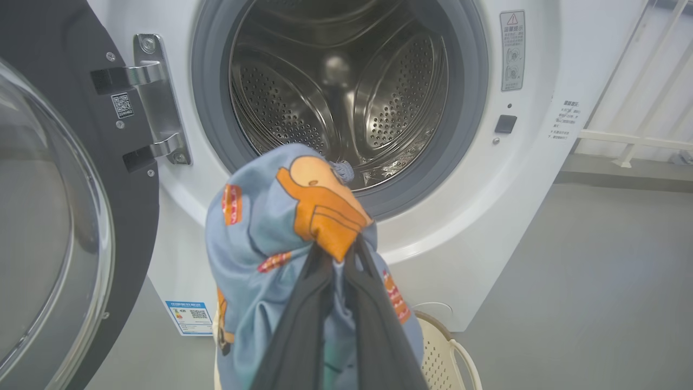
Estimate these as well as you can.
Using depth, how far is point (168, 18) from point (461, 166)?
35.5 cm.
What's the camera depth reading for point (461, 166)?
34.3 cm.
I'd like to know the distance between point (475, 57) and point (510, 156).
13.1 cm.
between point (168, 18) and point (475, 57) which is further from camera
Point (475, 57).
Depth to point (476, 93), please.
29.8 cm.
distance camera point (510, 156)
32.8 cm.
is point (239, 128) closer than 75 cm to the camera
Yes.
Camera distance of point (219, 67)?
28.2 cm.
